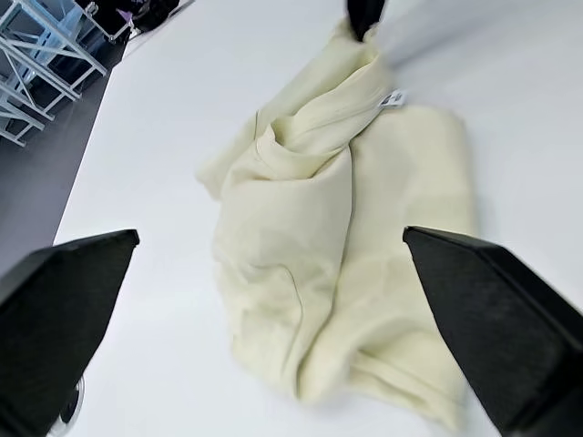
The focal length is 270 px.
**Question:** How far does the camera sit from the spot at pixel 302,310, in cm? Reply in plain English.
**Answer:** Looking through the camera, the spot at pixel 302,310 is about 19.3 cm away.

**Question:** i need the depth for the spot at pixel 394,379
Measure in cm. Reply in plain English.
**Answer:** In camera coordinates, the spot at pixel 394,379 has a depth of 15.6 cm.

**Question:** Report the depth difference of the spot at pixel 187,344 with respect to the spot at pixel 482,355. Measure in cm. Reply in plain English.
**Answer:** The range offset of the spot at pixel 187,344 beyond the spot at pixel 482,355 is 18.5 cm.

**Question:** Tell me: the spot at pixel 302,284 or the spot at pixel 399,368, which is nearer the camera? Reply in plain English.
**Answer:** Looking at the spot at pixel 302,284 and the spot at pixel 399,368, the camera sits closer to the spot at pixel 399,368.

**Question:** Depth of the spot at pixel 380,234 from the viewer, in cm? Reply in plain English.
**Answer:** The spot at pixel 380,234 has a depth from the camera of 19.7 cm.

